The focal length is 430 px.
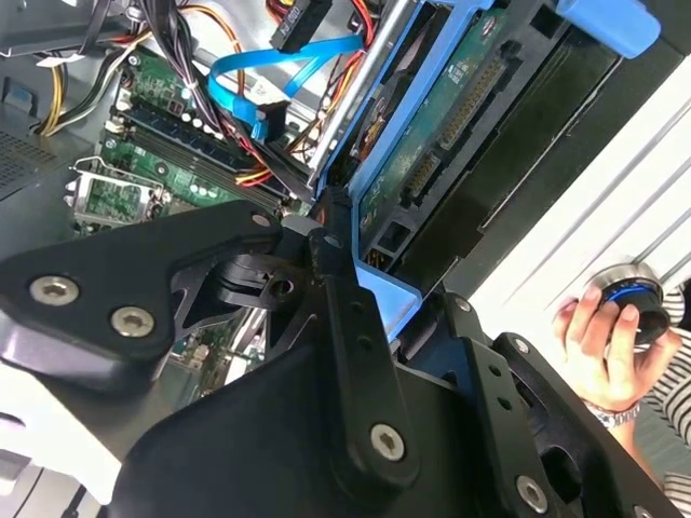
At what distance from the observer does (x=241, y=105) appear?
0.578 ft

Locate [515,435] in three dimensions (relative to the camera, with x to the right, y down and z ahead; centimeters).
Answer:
(3.1, 3.2, 7.6)

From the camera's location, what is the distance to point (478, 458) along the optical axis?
0.237 feet

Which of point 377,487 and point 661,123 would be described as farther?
point 661,123

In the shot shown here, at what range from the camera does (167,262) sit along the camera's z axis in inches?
3.15

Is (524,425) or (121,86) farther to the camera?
(121,86)

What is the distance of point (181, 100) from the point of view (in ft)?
1.065

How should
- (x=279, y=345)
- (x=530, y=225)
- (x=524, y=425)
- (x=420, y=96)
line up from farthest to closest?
(x=530, y=225), (x=420, y=96), (x=279, y=345), (x=524, y=425)

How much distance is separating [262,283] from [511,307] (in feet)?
1.279

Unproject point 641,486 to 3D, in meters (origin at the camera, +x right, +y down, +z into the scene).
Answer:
(0.058, 0.044, 0.082)

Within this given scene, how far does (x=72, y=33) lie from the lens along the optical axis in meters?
0.230

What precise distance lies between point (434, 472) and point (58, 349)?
5.9 centimetres

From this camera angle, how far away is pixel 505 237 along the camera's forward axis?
0.204m

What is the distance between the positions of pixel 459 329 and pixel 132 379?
8.0 cm

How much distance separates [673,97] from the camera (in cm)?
33.3

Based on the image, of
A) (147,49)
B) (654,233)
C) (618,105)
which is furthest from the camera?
(654,233)

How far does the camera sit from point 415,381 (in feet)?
0.284

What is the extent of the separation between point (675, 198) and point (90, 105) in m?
0.496

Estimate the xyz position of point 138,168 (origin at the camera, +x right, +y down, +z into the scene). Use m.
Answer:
(-0.171, -0.074, 0.356)

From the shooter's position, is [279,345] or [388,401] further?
[279,345]

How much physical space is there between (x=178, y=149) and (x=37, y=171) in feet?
0.317

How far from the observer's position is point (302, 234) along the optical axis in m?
0.122
